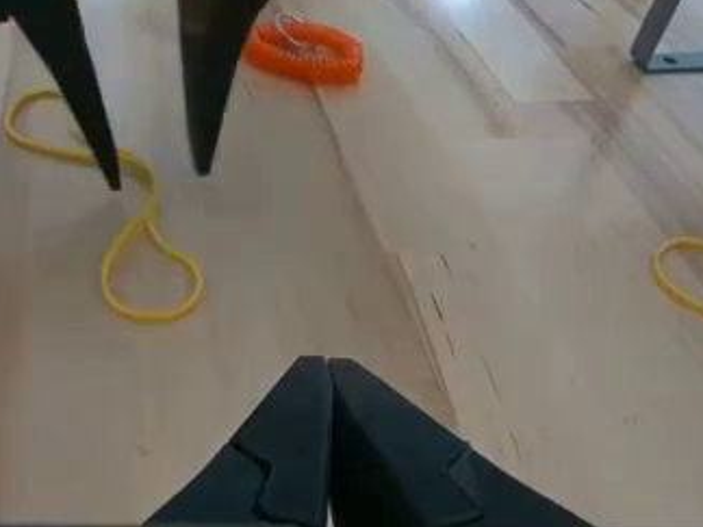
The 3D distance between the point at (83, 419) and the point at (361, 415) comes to 13.2 cm.
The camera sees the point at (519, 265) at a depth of 26.0 cm.
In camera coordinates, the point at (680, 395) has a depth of 22.8 cm.
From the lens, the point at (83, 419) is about 18.9 cm away.
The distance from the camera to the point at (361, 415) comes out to 8.4 cm.
